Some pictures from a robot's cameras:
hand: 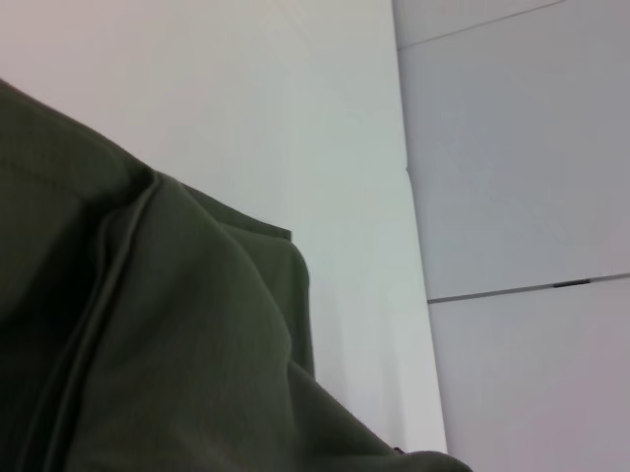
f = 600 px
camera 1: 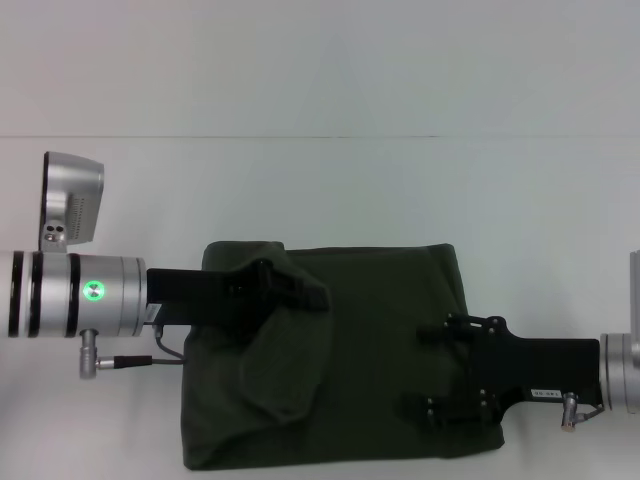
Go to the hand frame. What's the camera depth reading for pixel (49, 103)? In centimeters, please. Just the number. 22.2
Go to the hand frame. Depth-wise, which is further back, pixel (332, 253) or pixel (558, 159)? pixel (558, 159)
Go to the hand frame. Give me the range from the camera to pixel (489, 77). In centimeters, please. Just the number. 81.7
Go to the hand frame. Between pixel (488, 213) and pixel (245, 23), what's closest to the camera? pixel (245, 23)
